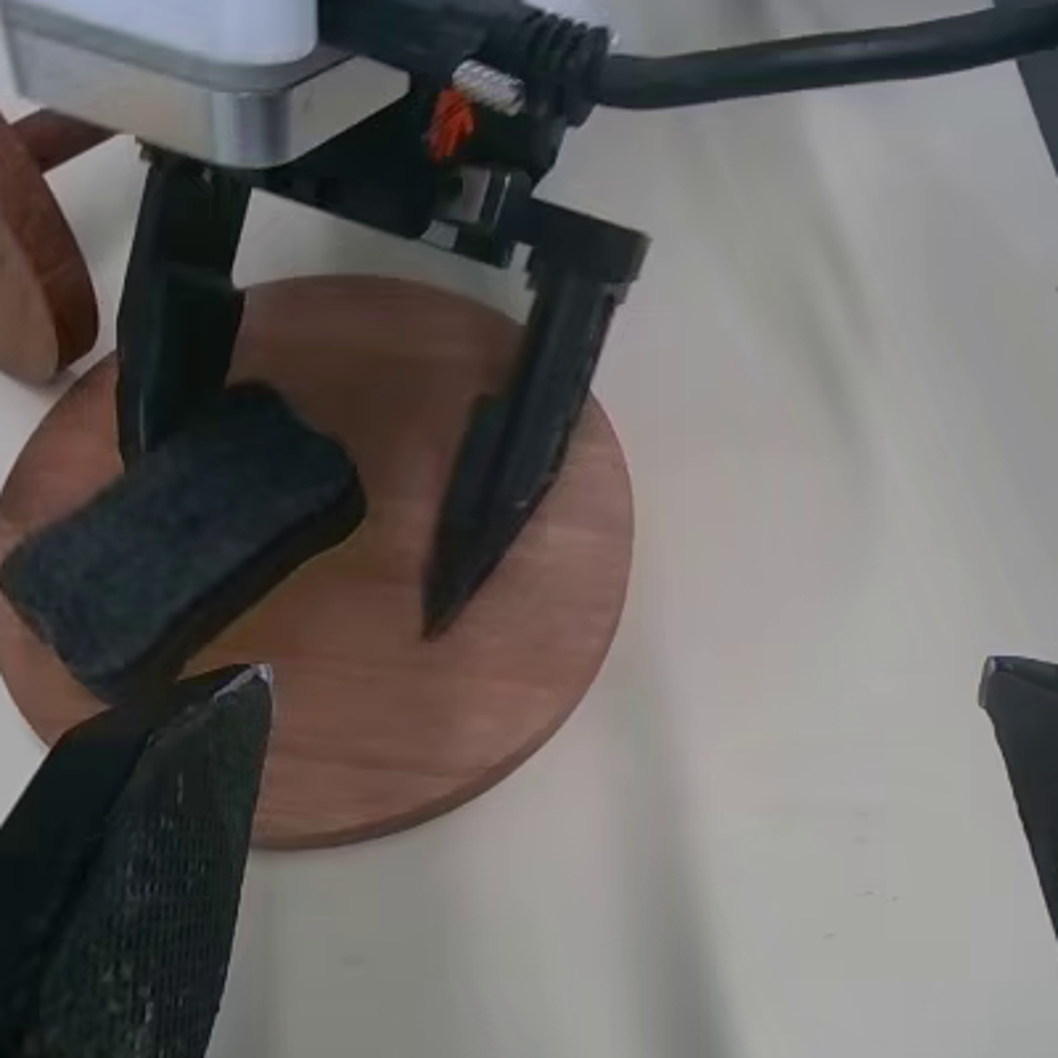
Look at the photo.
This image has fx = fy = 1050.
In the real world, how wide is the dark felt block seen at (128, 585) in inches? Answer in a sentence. The estimated width of the dark felt block seen at (128, 585) is 1.5 inches.
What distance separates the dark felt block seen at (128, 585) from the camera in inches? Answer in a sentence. From where the picture was taken, the dark felt block seen at (128, 585) is about 7.7 inches away.
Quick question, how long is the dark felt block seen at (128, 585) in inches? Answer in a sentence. Tip to tip, the dark felt block seen at (128, 585) measures about 2.6 inches.
